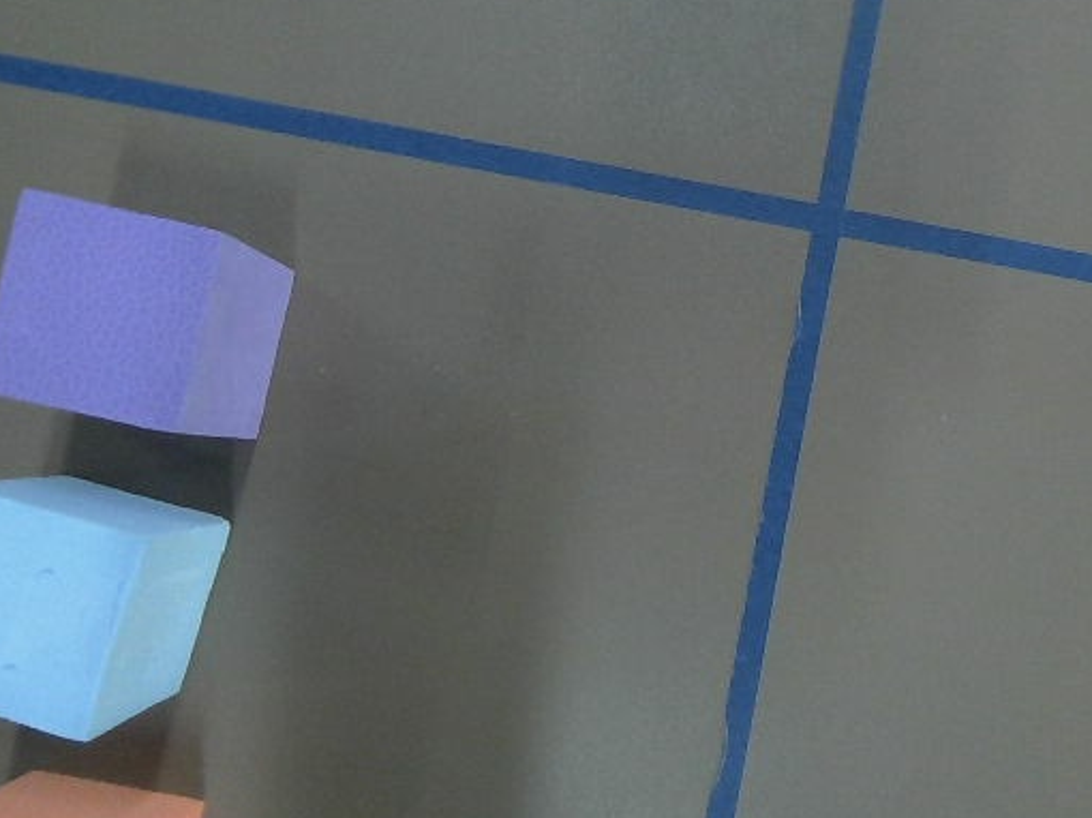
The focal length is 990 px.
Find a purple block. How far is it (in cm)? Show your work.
Location: (131, 317)
Edge pixels: (113, 419), (159, 218)
Span in the image = √((159 - 113)² + (419 - 218)²) = 206 px
Actual span ≈ 6.0 cm
Distance = focal length · actual span / span in the image = 990 · 6.0 / 206 = 28.8 cm
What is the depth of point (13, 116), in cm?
34.7
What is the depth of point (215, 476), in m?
0.347
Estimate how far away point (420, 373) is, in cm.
35.0
